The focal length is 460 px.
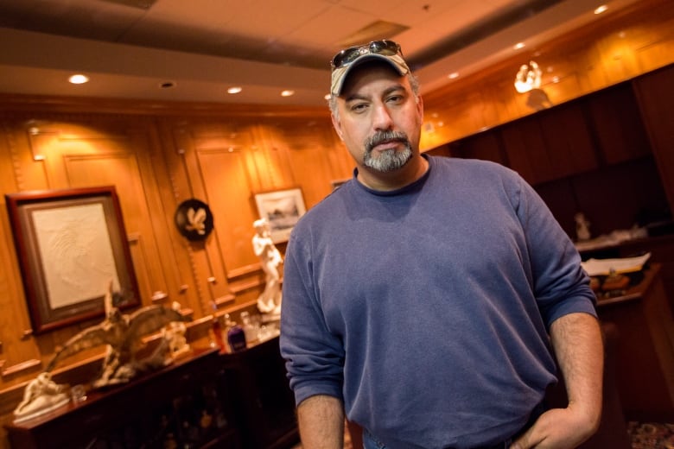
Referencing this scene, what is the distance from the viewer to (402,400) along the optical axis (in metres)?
0.97

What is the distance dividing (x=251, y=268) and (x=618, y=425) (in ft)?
9.95

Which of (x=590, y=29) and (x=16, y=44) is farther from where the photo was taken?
(x=590, y=29)

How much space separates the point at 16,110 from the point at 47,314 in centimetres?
135

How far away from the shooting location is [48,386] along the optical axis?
2535 millimetres

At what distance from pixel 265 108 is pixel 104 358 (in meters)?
2.73

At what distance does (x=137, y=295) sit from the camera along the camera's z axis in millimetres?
3336

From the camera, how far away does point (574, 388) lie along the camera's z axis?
1025mm

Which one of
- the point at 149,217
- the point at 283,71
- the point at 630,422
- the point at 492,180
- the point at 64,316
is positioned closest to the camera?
the point at 492,180

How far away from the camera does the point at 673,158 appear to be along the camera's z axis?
3.75 m

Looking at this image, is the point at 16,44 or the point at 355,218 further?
the point at 16,44

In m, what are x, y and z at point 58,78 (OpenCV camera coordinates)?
(-1.77, -0.93, 2.92)

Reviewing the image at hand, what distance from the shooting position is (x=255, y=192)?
4.40 m

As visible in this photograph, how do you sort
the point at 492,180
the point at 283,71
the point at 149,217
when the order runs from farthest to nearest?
the point at 283,71, the point at 149,217, the point at 492,180

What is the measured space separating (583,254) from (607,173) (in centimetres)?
87

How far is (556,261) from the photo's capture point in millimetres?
1073

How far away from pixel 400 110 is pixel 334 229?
329 millimetres

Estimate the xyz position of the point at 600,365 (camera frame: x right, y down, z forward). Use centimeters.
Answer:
(60, 32, 106)

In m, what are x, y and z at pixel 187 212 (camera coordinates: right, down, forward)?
(-1.24, -0.10, 3.80)

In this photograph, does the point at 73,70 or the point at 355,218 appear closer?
the point at 355,218

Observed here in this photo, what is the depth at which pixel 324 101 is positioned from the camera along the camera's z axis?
4.98 m

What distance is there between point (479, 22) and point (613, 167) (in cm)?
197

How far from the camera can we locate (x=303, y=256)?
1152 millimetres
